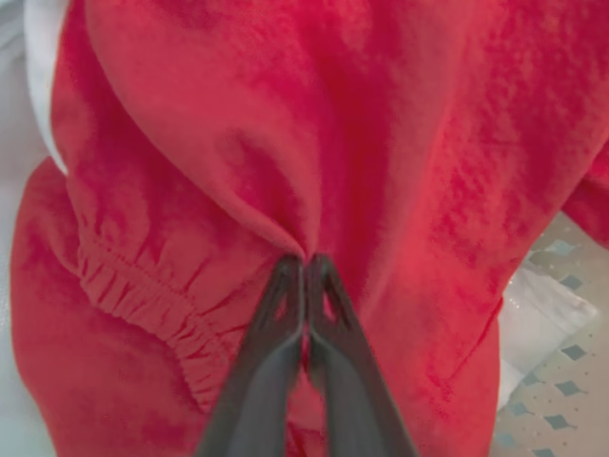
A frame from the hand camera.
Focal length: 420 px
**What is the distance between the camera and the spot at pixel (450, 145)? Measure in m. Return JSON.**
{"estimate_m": 0.113}

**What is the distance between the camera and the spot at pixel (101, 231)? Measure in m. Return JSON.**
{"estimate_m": 0.103}

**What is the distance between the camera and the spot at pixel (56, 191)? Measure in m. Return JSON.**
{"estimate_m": 0.111}

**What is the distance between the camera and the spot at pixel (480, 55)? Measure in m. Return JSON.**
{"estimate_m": 0.103}

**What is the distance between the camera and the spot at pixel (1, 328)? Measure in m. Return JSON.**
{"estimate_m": 0.128}

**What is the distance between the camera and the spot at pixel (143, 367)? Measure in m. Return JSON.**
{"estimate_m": 0.116}

